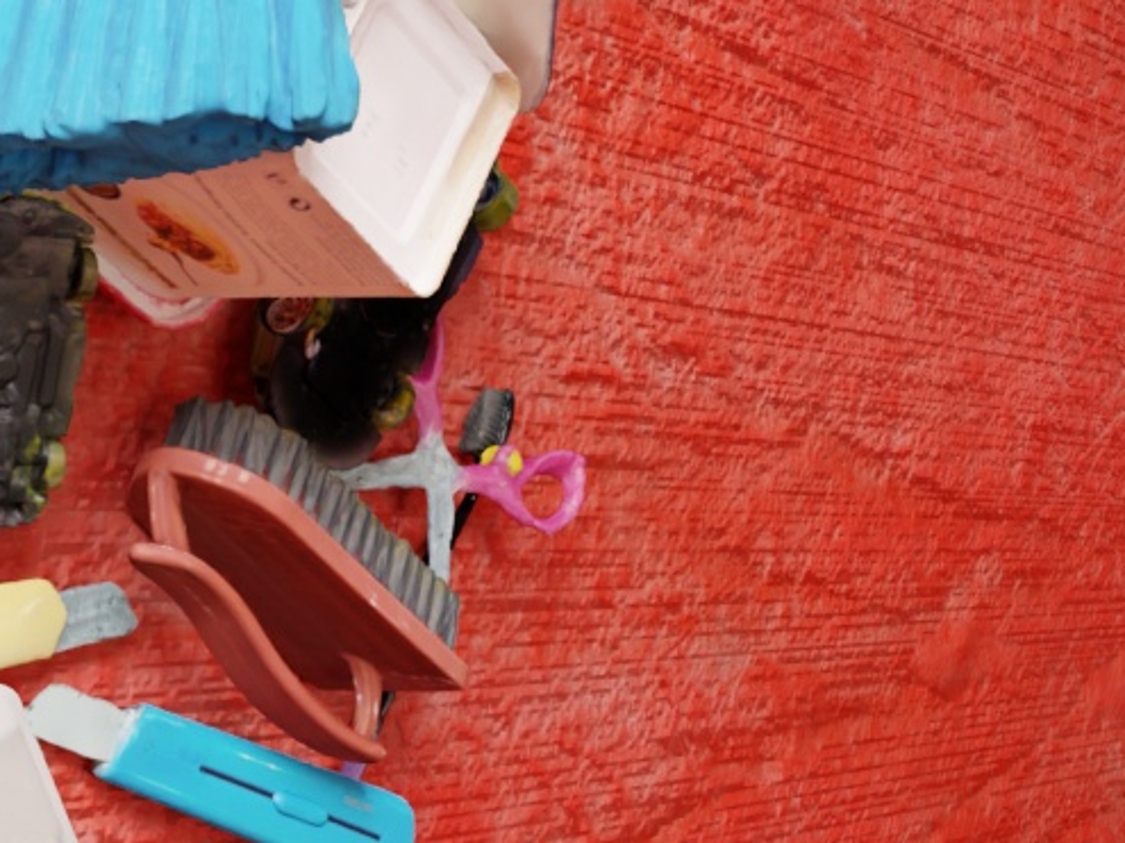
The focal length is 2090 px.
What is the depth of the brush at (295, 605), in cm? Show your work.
Edges: (177, 409), (457, 688)
Physical span parallel to the image plane: about 13.0 cm
Span in the image = sqrt((457 - 177)^2 + (688 - 409)^2) = 395 px
Distance = focal length * physical span / span in the image = 2090 * 13.0 / 395 = 68.8 cm
